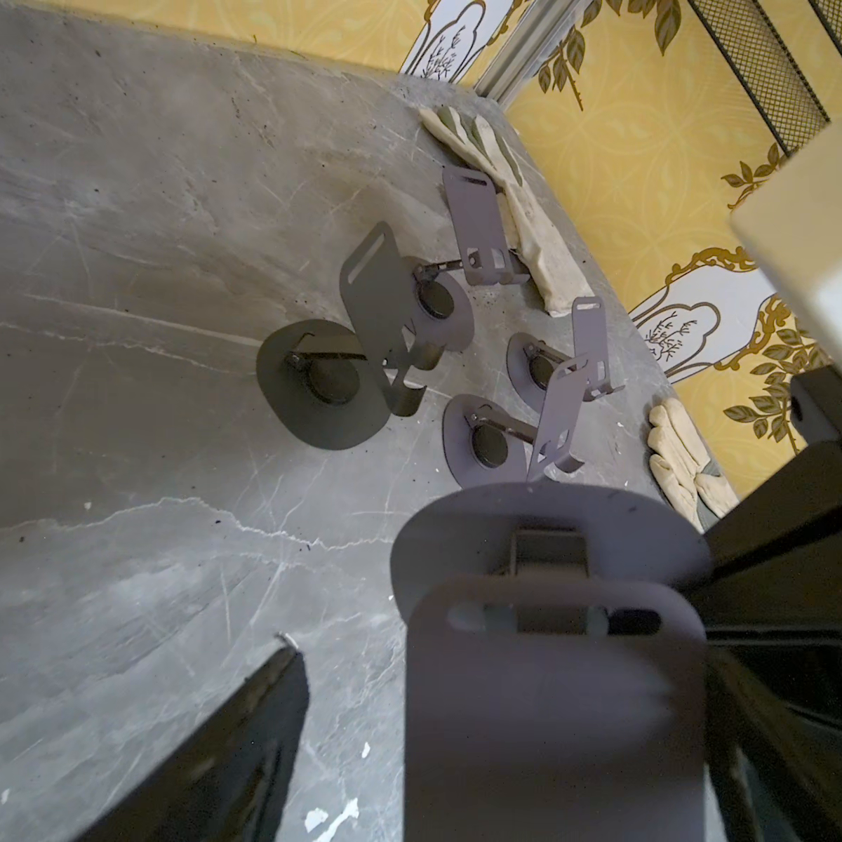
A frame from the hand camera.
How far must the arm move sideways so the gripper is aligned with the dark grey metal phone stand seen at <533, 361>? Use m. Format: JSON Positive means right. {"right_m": 0.040}
